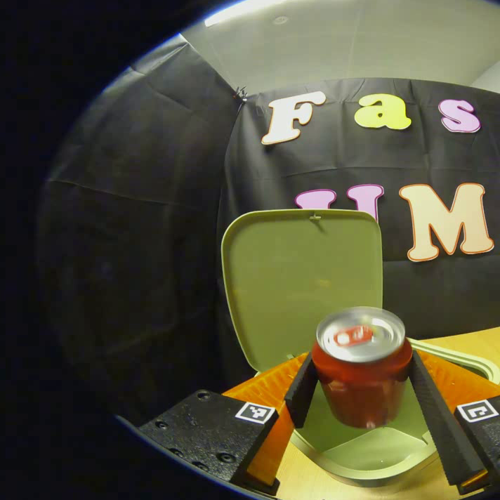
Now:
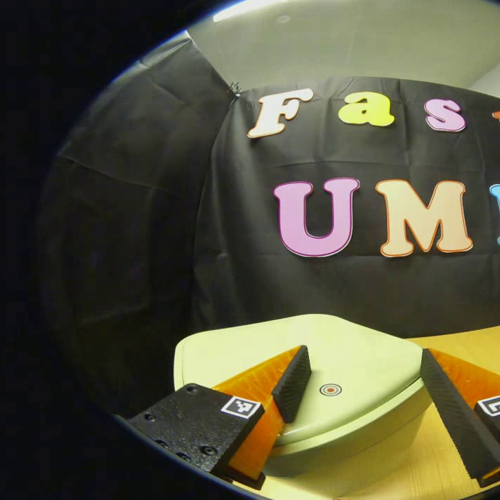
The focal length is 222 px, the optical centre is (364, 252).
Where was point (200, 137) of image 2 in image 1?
[211, 147]
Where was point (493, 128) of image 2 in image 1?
out of view
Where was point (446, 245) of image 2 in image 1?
[469, 247]
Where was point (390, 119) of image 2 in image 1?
[407, 121]
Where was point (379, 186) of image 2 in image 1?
[403, 191]
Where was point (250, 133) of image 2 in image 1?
[263, 139]
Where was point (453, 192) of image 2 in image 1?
[473, 194]
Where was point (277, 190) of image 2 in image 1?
[298, 199]
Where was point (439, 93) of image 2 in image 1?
[451, 93]
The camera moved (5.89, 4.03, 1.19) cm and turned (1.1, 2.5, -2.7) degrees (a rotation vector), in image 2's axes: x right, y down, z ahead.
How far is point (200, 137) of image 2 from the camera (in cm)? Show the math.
In image 1: (211, 147)
Lens distortion: too large to triangulate
Depth by eye ≈ 58.2 cm
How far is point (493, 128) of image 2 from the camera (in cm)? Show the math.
In image 1: out of view, so can't triangulate
Depth by eye ≈ 76.0 cm
